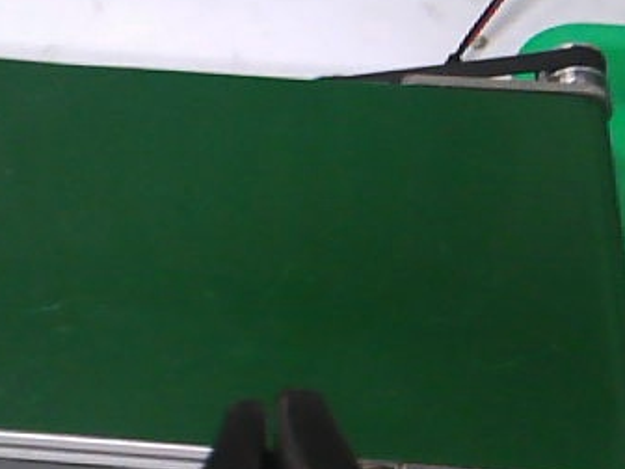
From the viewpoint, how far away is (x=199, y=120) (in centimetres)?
34.0

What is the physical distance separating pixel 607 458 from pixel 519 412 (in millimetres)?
27

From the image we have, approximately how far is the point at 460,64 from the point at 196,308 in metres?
0.153

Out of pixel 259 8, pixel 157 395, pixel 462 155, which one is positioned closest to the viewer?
pixel 157 395

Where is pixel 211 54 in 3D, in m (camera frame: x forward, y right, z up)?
(0.447, -0.050, 0.088)

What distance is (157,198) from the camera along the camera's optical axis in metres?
0.320

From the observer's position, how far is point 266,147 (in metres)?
0.334

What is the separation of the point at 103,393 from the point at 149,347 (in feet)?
0.067

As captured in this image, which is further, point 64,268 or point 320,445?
point 64,268

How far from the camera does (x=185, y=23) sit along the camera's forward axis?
45.8cm

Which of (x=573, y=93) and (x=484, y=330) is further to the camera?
(x=573, y=93)

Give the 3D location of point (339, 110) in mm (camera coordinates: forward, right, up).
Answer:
(344, 10, 47)

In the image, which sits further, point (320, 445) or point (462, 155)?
point (462, 155)

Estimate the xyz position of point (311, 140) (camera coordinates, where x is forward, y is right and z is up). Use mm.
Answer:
(337, 0, 35)

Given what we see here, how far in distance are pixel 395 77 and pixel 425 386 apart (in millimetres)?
139

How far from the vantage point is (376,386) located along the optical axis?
286 millimetres

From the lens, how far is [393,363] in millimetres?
290

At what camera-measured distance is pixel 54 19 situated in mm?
455

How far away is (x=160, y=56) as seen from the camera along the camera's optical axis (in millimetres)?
446

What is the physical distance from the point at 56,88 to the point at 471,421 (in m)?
0.194

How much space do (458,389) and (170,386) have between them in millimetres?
89

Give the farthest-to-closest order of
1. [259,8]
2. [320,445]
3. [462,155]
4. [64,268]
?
[259,8]
[462,155]
[64,268]
[320,445]

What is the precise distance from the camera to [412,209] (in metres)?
0.322
